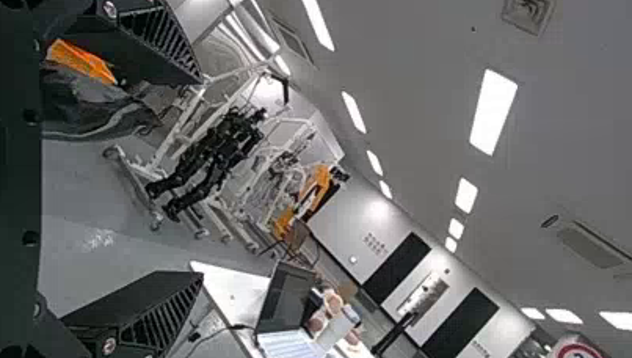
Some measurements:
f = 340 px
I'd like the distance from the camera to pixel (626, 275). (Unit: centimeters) From where the picture was taken, pixel (626, 275) is about 336.6 centimeters away.
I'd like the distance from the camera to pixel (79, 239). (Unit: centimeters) From where the picture was taken, pixel (79, 239) is about 207.3 centimeters away.
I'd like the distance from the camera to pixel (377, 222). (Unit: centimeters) From where the picture was taken, pixel (377, 222) is about 887.9 centimeters away.
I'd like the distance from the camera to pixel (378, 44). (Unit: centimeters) From where the picture was taken, pixel (378, 44) is about 371.1 centimeters away.
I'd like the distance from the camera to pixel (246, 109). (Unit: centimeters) From where the picture was taken, pixel (246, 109) is about 342.1 centimeters away.
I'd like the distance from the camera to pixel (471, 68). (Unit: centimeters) From where the picture was taken, pixel (471, 68) is about 277.4 centimeters away.
